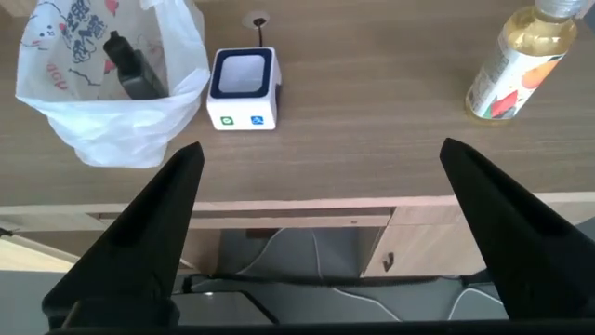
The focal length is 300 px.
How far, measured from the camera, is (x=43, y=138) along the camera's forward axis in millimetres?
484

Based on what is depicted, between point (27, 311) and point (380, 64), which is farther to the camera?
point (27, 311)

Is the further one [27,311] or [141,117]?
[27,311]

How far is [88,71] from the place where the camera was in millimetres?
433

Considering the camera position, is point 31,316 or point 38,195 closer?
point 38,195

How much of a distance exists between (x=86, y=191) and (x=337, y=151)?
1.159ft

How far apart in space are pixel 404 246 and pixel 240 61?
0.476 m

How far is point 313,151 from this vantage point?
427 millimetres

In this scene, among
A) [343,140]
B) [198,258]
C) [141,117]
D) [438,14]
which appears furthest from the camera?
[198,258]

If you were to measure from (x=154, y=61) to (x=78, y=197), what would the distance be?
0.899ft

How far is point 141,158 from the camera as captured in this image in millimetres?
397

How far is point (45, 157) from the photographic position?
46.1 centimetres

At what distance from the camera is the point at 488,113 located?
1.351ft

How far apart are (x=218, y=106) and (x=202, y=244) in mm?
647

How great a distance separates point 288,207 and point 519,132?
0.335m

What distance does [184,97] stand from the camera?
36.4cm

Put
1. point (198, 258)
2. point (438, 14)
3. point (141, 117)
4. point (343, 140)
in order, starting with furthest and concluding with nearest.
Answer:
point (198, 258)
point (438, 14)
point (343, 140)
point (141, 117)

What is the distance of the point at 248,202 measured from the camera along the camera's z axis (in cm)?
39.4

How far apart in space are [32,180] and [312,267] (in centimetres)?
78.0

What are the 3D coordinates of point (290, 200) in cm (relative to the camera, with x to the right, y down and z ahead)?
(-0.8, 4.4, 38.9)

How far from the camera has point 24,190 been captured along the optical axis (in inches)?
16.98

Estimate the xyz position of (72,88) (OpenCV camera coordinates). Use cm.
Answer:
(-29.1, -10.0, 39.1)

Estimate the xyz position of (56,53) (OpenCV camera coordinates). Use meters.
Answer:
(-0.289, -0.135, 0.363)
